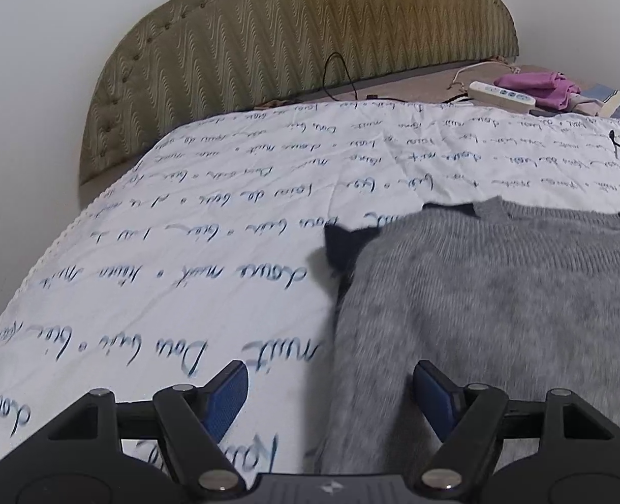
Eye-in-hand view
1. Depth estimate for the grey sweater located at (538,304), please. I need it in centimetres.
18.0 centimetres
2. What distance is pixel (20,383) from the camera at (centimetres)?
17.9 centimetres
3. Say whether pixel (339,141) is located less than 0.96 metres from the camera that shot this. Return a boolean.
true
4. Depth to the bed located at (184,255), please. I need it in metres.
0.285 metres
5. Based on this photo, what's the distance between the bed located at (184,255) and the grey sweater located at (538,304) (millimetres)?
248 millimetres
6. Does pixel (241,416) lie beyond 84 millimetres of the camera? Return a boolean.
true
